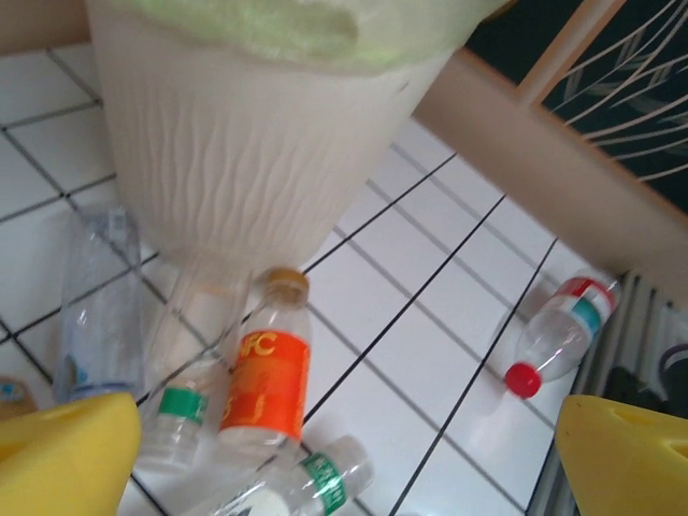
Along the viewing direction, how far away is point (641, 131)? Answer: 0.57m
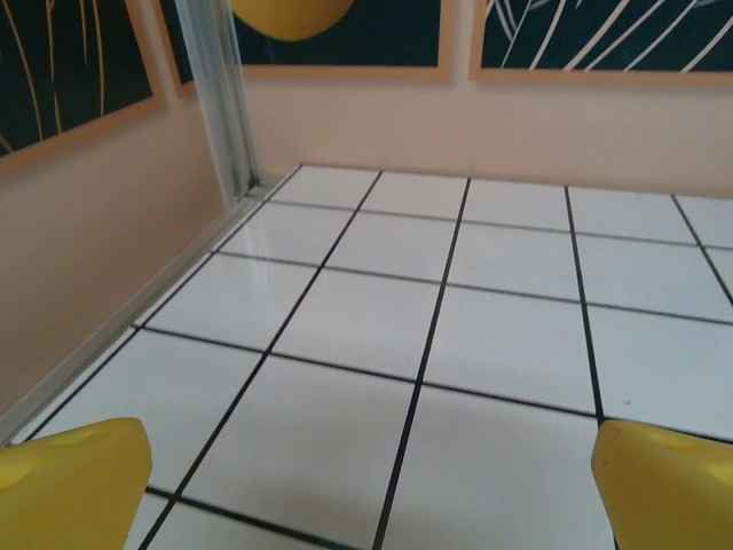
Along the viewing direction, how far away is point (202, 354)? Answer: 0.29m
